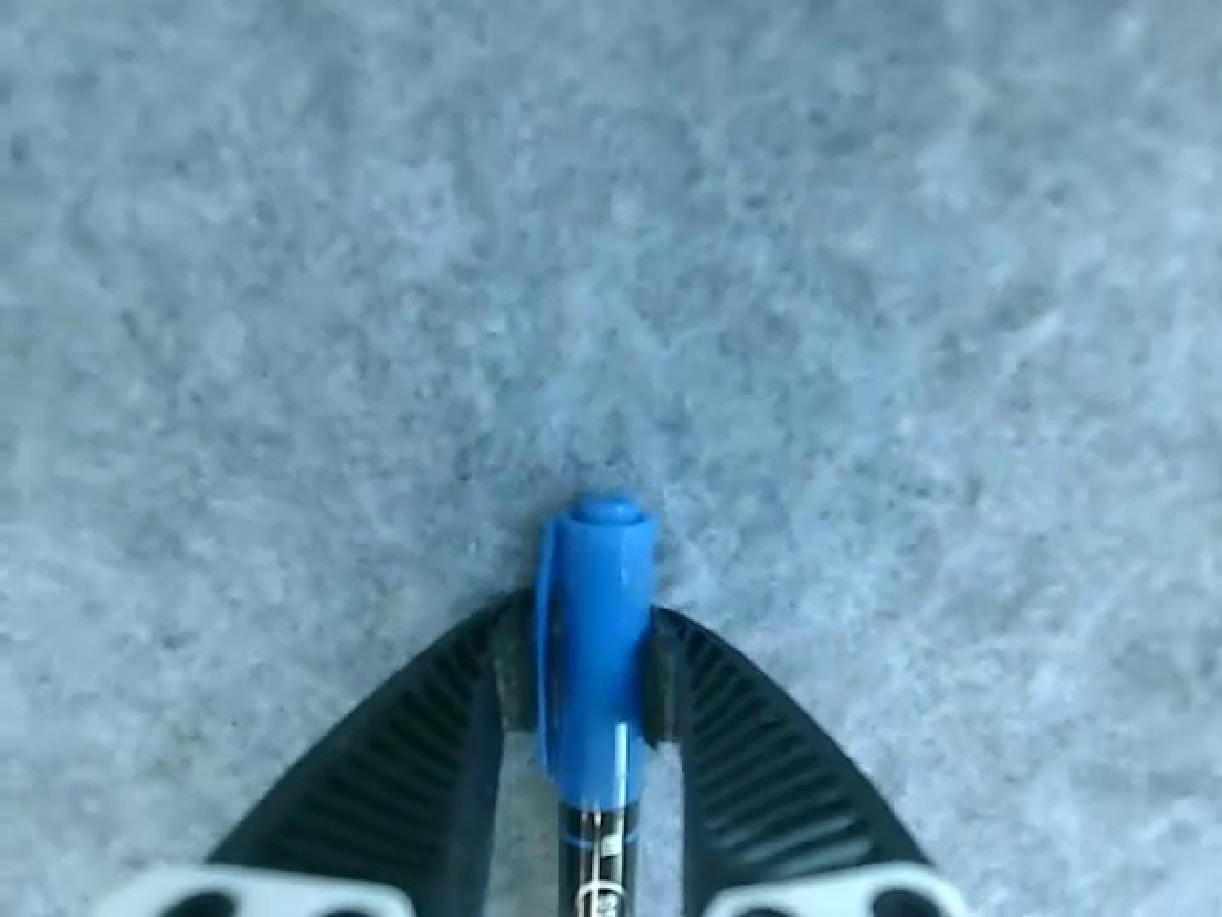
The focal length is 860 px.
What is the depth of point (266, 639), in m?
0.118
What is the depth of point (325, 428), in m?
0.111
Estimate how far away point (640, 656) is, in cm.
11.0
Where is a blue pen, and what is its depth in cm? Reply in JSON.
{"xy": [596, 558], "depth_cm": 10.6}
